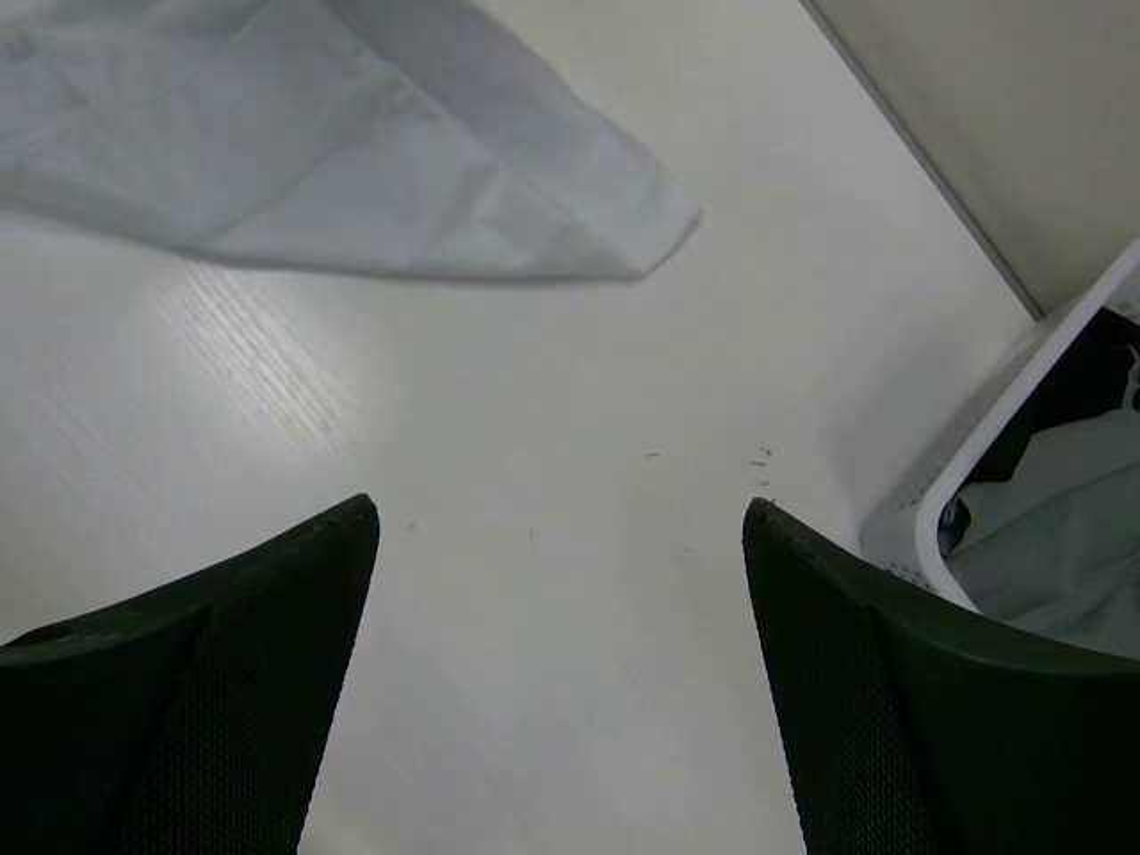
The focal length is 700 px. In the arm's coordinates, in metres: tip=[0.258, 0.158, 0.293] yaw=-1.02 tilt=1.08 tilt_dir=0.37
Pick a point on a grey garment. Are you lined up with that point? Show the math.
Grey garment: pixel (1046, 561)
Where the gripper would land if lowered straight down: (429, 535)
Gap right in the picture ≈ 0.378 m
Gap up in the picture ≈ -0.017 m
Picture right, in the arm's axes = (cos(yaw), sin(yaw)) = (cos(-1.02), sin(-1.02)) = (0.523, -0.852)
Picture up, in the arm's axes = (-sin(yaw), cos(yaw)) = (0.852, 0.523)
Move = gap right × picture right + gap up × picture up = 0.378 × (0.523, -0.852) + (-0.017) × (0.852, 0.523) = (0.183, -0.331) m
New position = tip + move = (0.258, 0.158) + (0.183, -0.331) = (0.441, -0.173) m
Distance to move = √(0.183² + (-0.331)²) = 0.378 m
Lined up (within 0.02 m)? 0.378 ≥ 0.02, so no
